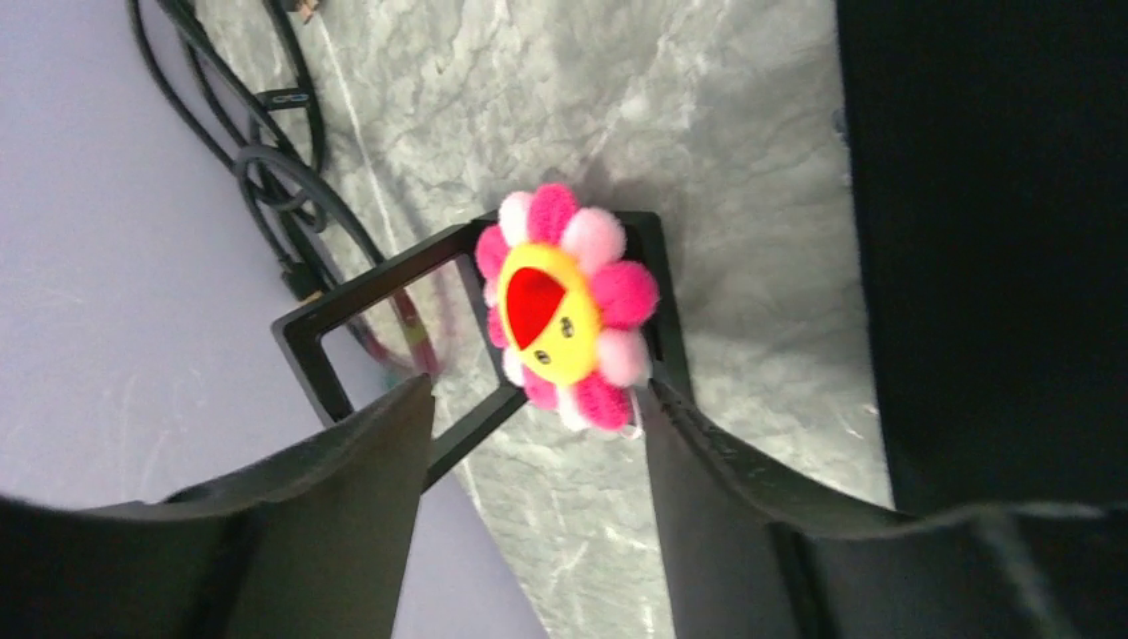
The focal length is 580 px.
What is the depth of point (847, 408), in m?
0.138
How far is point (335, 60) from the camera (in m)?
0.217
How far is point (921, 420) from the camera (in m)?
0.123
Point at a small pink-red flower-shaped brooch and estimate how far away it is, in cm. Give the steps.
Pixel: (569, 296)
Edges: (551, 183), (593, 426)
Span in pixels = sqrt((593 - 551)^2 + (426 - 183)^2) = 247 px
Physical span: about 6.7 cm
Distance = focal length * physical span / span in pixels = 580 * 6.7 / 247 = 15.7 cm
